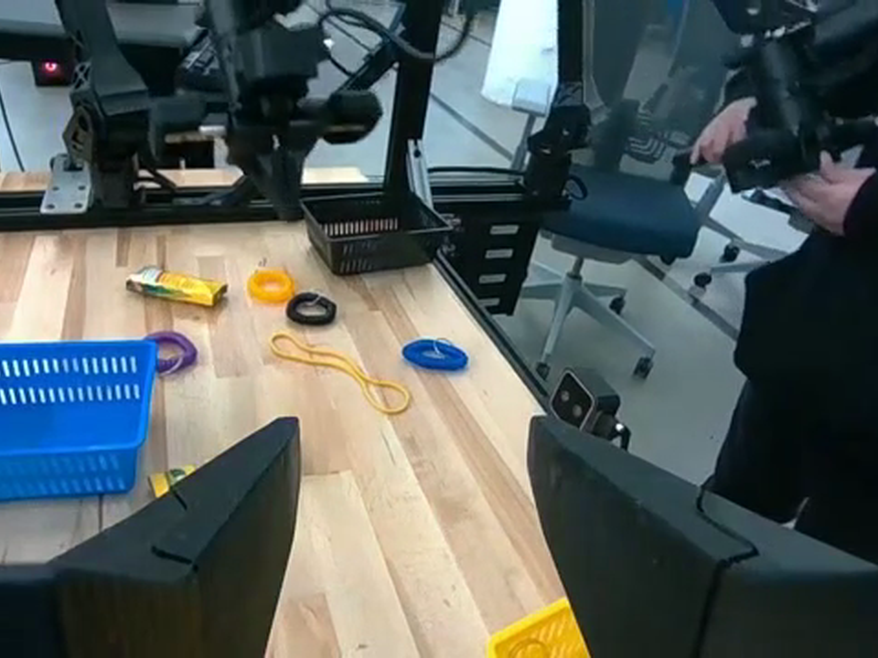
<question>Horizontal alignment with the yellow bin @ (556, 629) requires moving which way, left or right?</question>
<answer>Right.</answer>
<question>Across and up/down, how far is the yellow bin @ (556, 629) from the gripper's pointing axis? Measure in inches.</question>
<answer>Right: 3.5 in and down: 7.7 in.</answer>
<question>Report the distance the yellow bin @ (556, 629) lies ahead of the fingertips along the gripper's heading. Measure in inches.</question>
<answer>5.5 in.</answer>
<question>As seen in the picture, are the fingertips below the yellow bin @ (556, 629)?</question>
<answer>No.</answer>
